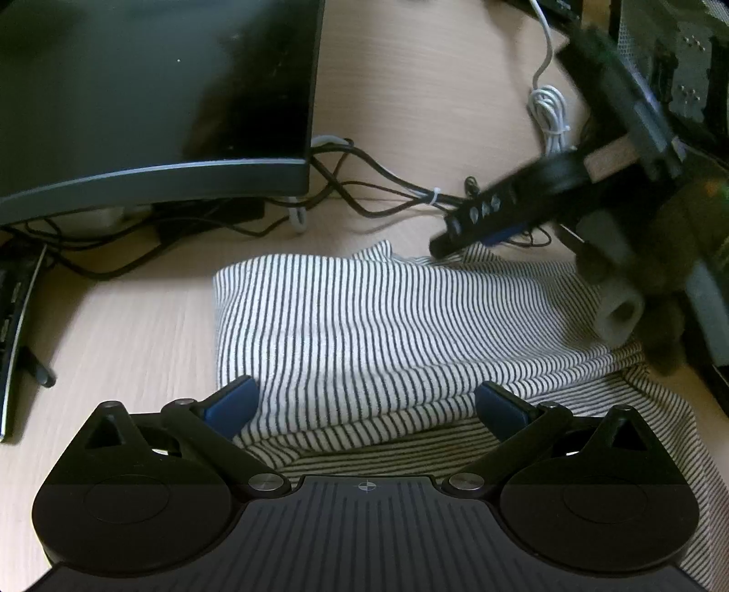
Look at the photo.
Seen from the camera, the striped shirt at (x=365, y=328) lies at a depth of 172 mm.
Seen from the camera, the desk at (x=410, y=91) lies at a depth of 325 mm.
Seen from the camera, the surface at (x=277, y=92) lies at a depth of 121 mm.
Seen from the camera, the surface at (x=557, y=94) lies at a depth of 320 mm.
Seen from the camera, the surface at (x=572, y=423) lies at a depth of 81 mm.
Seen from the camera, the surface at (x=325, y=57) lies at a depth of 282 mm.
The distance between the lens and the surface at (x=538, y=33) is 291 mm.
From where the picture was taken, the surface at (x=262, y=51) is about 109 mm away.
